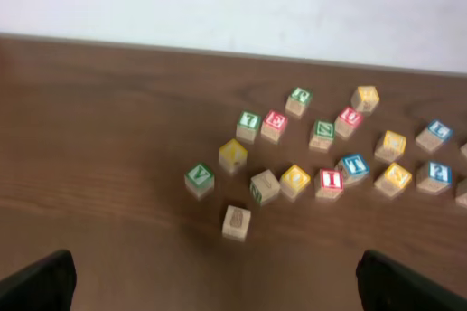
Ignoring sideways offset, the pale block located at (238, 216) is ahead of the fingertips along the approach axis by 235 millimeters.
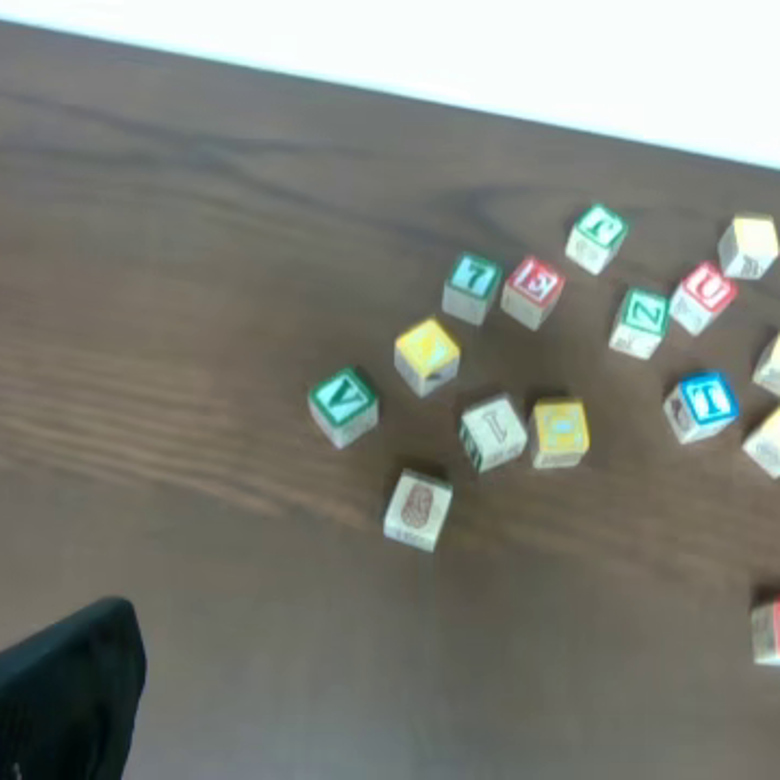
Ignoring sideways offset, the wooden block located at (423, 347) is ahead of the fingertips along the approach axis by 328 millimeters.
